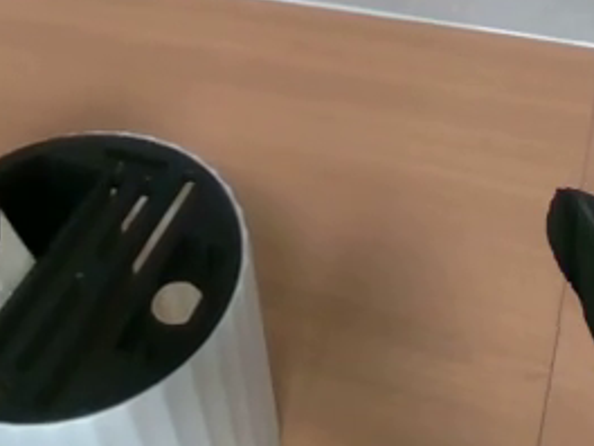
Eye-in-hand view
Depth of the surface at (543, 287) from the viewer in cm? 47.9
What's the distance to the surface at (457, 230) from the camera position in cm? 51.5
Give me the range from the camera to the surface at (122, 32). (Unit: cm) 70.0
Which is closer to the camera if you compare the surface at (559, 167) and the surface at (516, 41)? surface at (559, 167)
